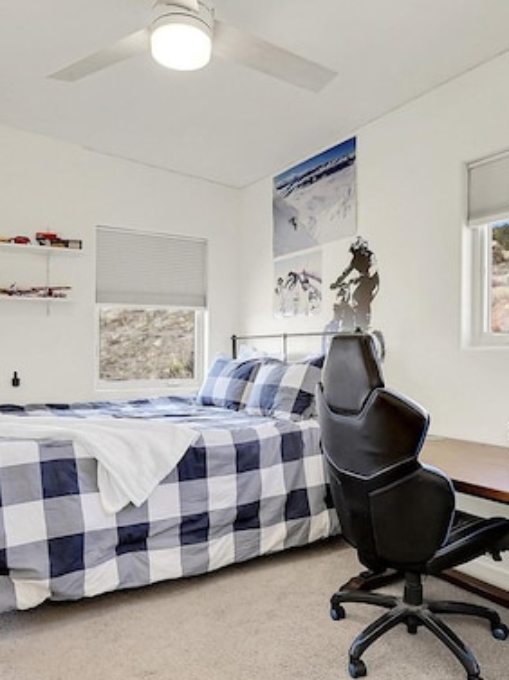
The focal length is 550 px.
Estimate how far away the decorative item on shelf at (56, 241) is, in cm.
376.2
